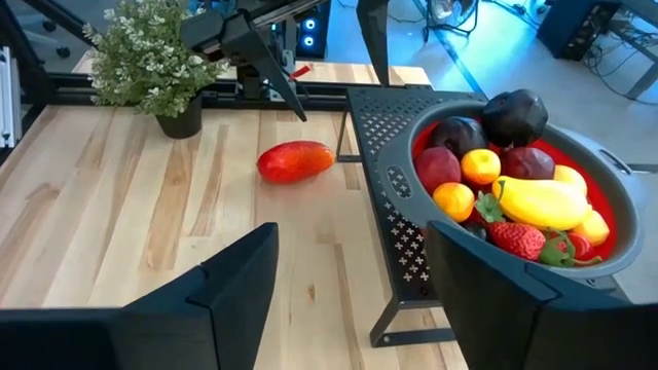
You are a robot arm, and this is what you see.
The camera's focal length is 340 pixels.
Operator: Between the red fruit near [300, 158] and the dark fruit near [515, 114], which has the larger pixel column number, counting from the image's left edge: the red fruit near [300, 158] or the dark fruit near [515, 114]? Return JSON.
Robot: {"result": "the dark fruit"}
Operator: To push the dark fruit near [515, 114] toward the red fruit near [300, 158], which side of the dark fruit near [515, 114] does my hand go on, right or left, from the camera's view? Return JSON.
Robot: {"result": "right"}
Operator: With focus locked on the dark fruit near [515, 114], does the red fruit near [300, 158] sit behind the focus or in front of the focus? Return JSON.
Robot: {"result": "behind the focus"}
